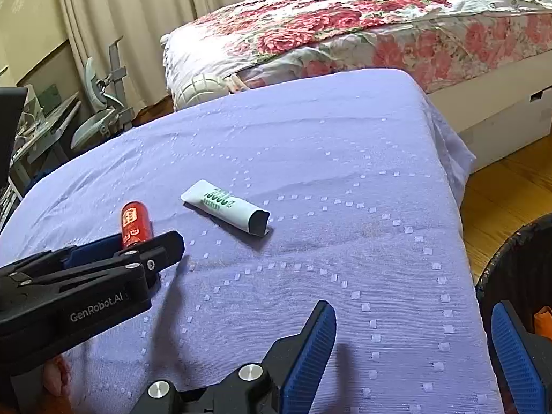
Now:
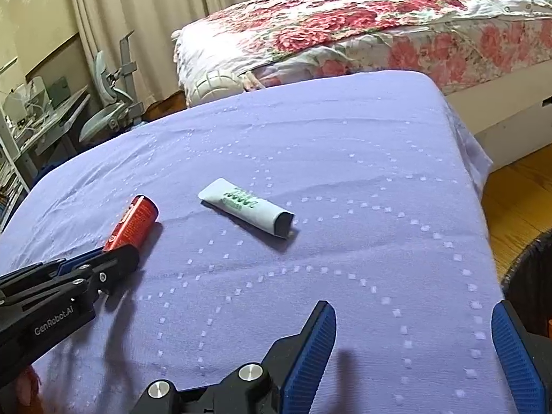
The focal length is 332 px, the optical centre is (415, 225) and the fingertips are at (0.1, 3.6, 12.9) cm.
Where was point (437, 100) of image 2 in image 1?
[415, 97]
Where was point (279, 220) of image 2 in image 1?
[253, 219]
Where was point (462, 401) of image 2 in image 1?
[430, 395]
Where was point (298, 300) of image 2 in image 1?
[272, 296]
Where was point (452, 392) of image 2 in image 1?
[420, 386]
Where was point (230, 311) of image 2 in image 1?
[208, 309]
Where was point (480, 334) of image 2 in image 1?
[449, 327]
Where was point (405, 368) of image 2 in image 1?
[373, 362]
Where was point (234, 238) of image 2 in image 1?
[213, 237]
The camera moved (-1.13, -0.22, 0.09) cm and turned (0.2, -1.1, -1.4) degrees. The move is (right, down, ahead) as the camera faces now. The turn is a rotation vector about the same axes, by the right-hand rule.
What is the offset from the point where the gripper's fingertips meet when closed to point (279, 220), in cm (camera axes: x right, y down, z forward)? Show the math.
Match in image 1: (253, 219)
Lens distortion: too large to triangulate
Depth ≈ 16.2 cm
Right of the camera ≈ -7.0 cm
Down from the camera ≈ -0.2 cm
Offset = (right, down, depth) - fingertips = (-7.0, -0.2, 16.2) - (0.1, 3.6, 12.9) = (-7.1, -3.8, 3.3) cm
Would the fingertips close on that exact spot? no
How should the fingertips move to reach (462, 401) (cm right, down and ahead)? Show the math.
Match in image 1: (430, 395)
Lens distortion: too large to triangulate
Depth ≈ 10.9 cm
Right of the camera ≈ 1.8 cm
Down from the camera ≈ 6.5 cm
Offset = (right, down, depth) - fingertips = (1.8, 6.5, 10.9) - (0.1, 3.6, 12.9) = (1.7, 2.9, -2.0) cm
Would the fingertips close on that exact spot? no
